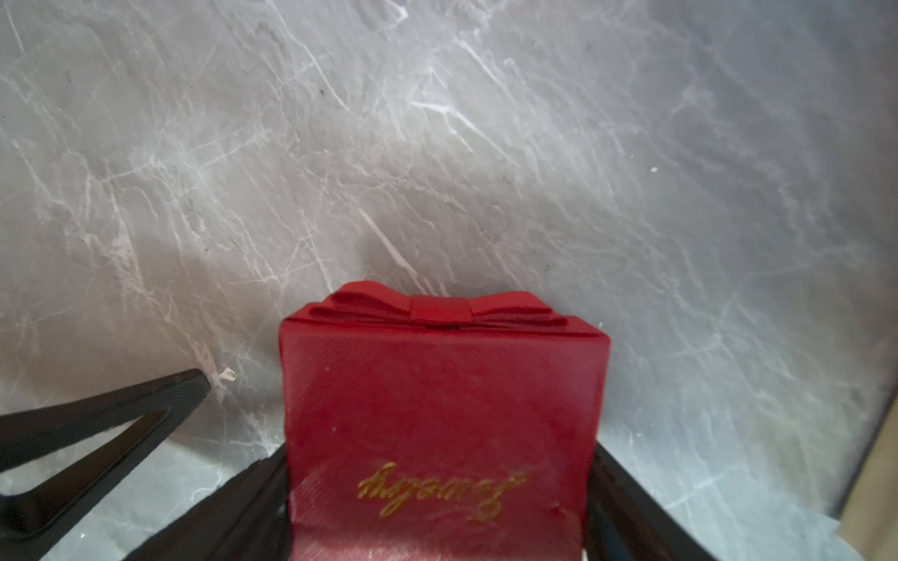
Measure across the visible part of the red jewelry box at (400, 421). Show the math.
Actual size ≈ 7.8 cm
Edges: (285, 421), (599, 421)
Size in the image = 599 − 285 = 314 px
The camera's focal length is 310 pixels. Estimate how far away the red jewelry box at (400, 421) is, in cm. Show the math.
Depth = focal length × actual size ÷ size in the image = 310 × 7.8 ÷ 314 = 7.7 cm
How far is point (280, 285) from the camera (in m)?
0.130
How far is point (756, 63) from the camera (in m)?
0.098
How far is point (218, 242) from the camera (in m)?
0.132
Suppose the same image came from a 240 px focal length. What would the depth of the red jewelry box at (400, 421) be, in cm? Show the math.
Depth = focal length × actual size ÷ size in the image = 240 × 7.8 ÷ 314 = 6.0 cm
